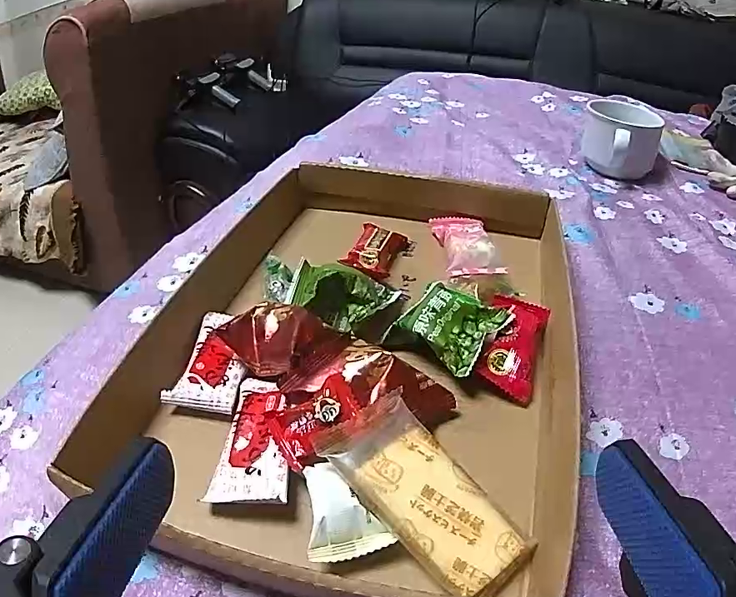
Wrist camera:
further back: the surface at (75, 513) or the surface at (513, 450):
surface at (513, 450)
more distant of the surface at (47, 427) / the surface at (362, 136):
surface at (362, 136)
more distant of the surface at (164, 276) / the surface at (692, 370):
surface at (164, 276)
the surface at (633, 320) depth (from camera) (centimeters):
30.3
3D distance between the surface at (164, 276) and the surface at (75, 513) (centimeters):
27.7
